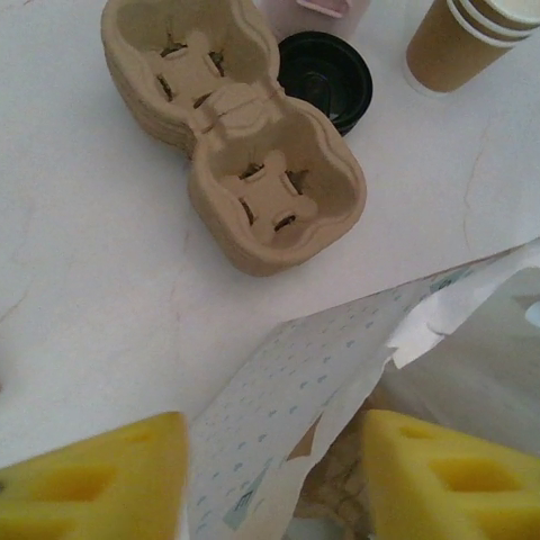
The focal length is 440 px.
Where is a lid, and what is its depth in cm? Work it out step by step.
Position in the image: (323, 70)
Edge pixels: (281, 42), (368, 106)
Span in the image = √((368 - 281)² + (106 - 42)²) = 108 px
Actual span ≈ 8.8 cm
Distance = focal length × actual span / span in the image = 440 × 8.8 / 108 = 35.9 cm
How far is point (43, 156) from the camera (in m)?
0.336
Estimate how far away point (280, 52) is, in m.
0.357
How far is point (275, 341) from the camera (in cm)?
29.5
